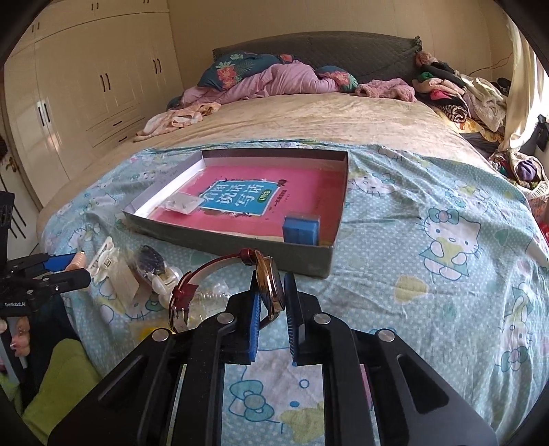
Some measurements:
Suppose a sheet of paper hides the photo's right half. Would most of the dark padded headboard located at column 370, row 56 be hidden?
Yes
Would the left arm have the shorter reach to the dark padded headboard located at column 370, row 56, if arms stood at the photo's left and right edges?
No
